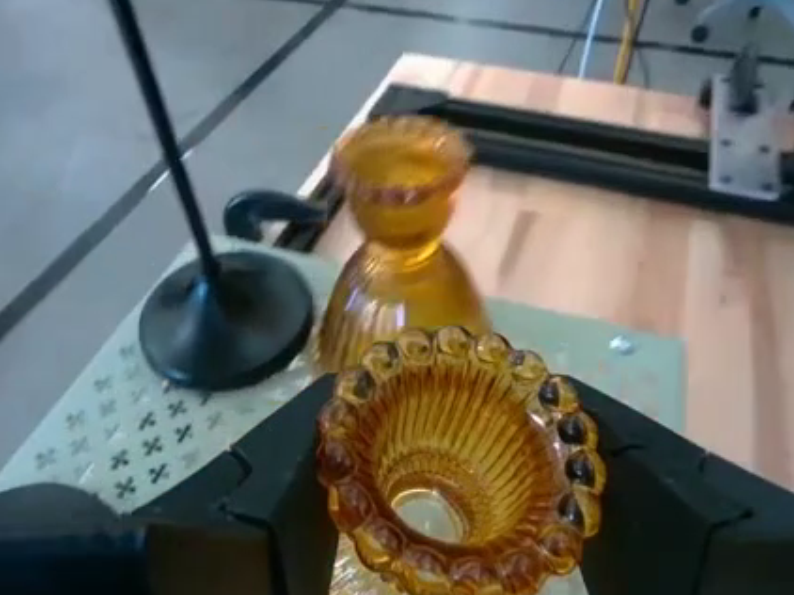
- How much further along its pointing direction must the tool tip go to reach the level of the thin black stem holder @ 224,317?
- 11.1 cm
- Is the gripper currently to the right of the thin black stem holder @ 224,317, so that it must move left? Return a boolean.
- true
